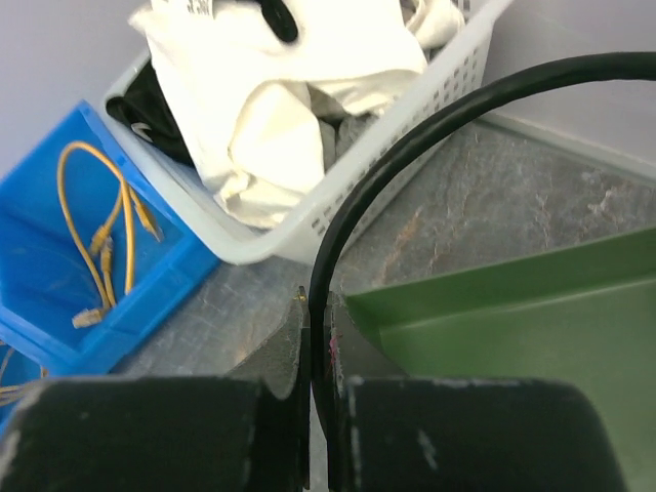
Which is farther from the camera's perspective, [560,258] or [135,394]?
[560,258]

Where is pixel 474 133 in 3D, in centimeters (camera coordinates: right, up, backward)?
(12.0, 9.2, -32.3)

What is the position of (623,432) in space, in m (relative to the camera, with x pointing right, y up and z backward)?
(0.147, -0.092, -0.196)

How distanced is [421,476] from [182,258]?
324 millimetres

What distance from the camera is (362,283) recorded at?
30.3 centimetres

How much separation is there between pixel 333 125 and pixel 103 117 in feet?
0.782

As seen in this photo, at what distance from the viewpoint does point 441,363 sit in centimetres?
24.9

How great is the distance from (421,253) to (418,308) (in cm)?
5.6

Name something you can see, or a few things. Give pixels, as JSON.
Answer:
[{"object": "thick black cable", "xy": [410, 154]}]

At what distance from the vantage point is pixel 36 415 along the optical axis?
0.107 feet

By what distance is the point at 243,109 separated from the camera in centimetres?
26.9

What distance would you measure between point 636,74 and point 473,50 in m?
0.155

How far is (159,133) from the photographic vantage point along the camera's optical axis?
372 millimetres

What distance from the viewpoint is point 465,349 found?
0.246 metres

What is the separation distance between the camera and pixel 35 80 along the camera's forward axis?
1.407 feet

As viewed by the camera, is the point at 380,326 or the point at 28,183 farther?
the point at 28,183

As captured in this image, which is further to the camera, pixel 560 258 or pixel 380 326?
pixel 380 326

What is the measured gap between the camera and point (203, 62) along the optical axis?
280mm
